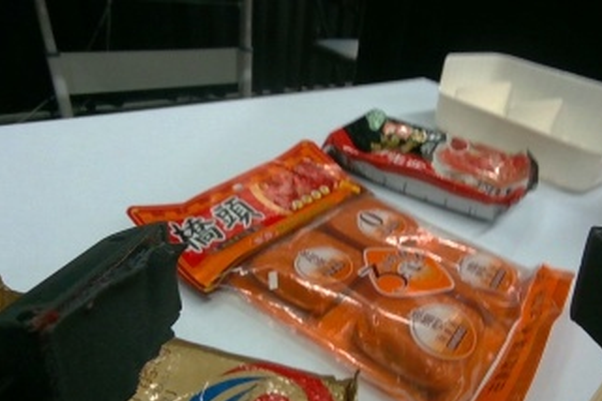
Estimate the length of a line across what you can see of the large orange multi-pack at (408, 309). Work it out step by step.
Physical size ≈ 24.7 cm
Opposite edges: (193, 201), (533, 372)
Size in the image = √((533 − 193)² + (372 − 201)²) = 381 px
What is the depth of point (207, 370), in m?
0.172
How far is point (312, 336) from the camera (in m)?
0.221
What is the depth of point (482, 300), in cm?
24.2
